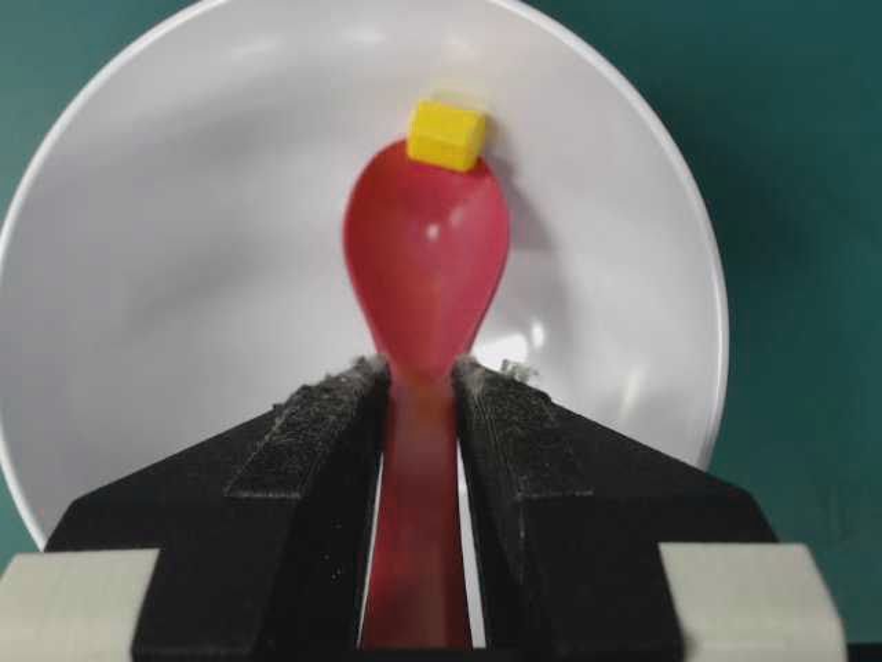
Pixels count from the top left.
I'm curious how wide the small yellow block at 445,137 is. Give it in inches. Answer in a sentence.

The true width of the small yellow block at 445,137 is 0.6 inches.

